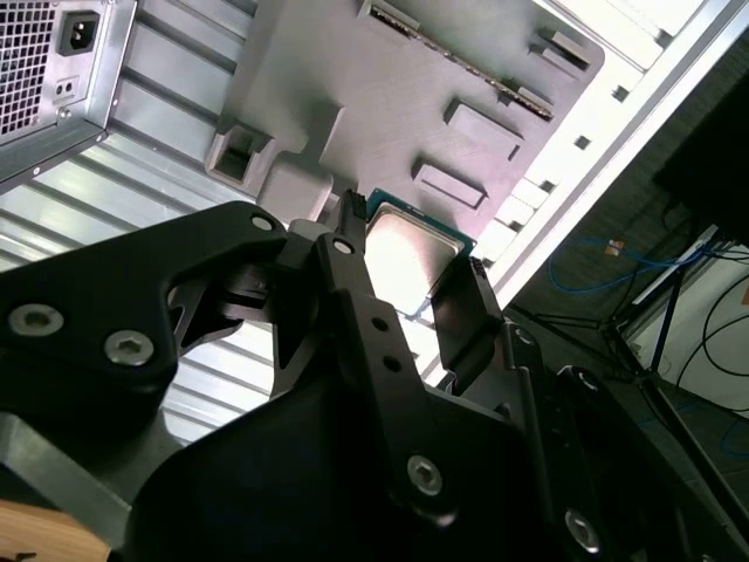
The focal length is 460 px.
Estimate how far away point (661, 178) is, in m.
1.21
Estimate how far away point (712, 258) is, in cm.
119.9
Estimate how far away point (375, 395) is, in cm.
7.2
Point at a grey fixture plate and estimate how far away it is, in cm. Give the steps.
Position in the image: (313, 53)
Opposite edges: (253, 23), (549, 137)
Size in pixels = sqrt((549 - 253)**2 + (137 - 23)**2) = 317 px
Actual size ~ 21.8 cm
Depth = focal length * actual size / size in pixels = 460 * 21.8 / 317 = 31.6 cm
